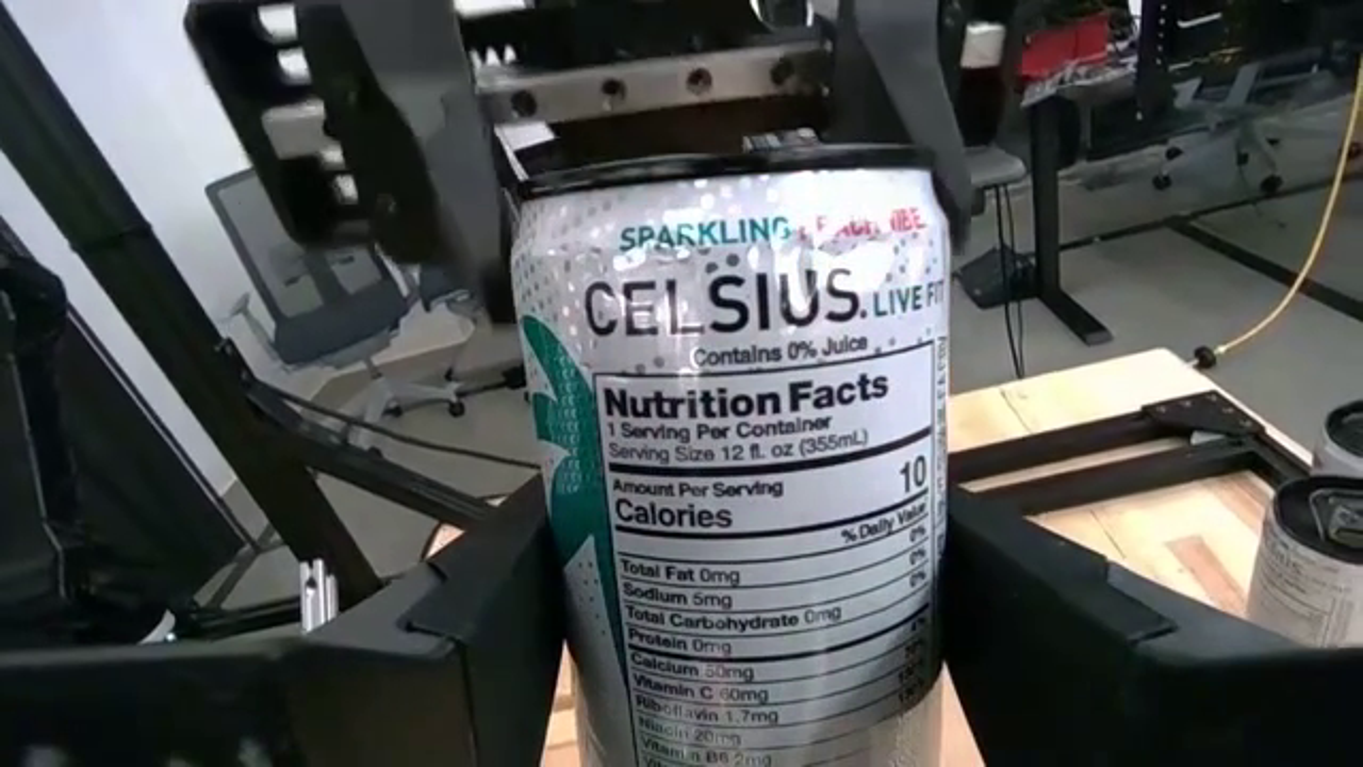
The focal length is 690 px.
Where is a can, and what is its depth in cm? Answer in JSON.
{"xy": [731, 278], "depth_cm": 6.7}
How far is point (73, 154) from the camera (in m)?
0.41
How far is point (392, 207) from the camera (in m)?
0.15
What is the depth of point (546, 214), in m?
0.07
